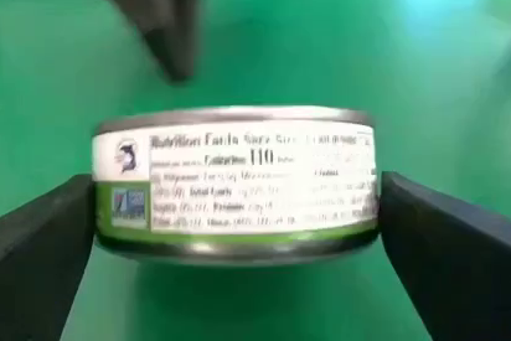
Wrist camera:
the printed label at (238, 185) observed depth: 9 centimetres
